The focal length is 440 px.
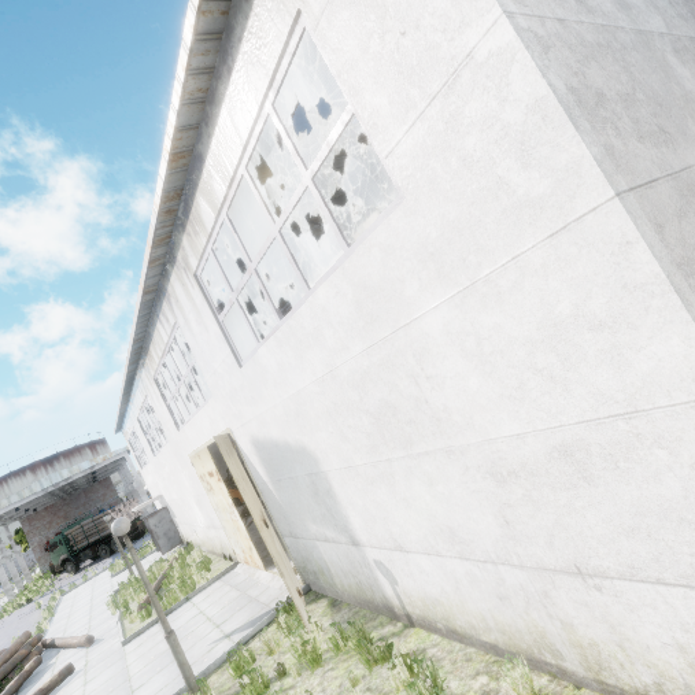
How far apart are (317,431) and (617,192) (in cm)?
523

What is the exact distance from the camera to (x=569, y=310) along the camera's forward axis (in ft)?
10.2

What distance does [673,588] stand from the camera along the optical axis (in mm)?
3295

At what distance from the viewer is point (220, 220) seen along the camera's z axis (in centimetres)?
700

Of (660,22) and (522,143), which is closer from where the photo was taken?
(522,143)

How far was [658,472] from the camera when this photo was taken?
121 inches

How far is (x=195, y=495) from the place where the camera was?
16867 mm

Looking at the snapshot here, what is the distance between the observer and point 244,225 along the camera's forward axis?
413 inches

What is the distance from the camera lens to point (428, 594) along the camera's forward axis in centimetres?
606

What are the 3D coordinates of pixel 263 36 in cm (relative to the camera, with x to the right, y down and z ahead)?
(-88, -327, 453)

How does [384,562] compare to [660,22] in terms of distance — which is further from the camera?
[384,562]

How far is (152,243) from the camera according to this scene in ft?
28.4

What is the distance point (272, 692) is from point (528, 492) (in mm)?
5741

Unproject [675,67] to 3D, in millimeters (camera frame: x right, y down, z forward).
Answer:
(3105, -2655, 4131)

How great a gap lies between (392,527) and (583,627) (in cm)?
255

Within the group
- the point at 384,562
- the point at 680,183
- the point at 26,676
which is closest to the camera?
the point at 680,183

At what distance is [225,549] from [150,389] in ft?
21.1

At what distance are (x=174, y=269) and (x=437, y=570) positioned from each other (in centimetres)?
762

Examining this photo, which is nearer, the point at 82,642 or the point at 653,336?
the point at 653,336

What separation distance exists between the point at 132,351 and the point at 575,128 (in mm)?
14742

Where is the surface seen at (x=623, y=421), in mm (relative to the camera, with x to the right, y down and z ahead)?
(1938, 521, 3122)

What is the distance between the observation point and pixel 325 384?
6160 mm

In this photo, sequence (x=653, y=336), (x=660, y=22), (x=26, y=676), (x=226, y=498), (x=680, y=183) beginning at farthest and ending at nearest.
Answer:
(x=26, y=676)
(x=226, y=498)
(x=660, y=22)
(x=680, y=183)
(x=653, y=336)
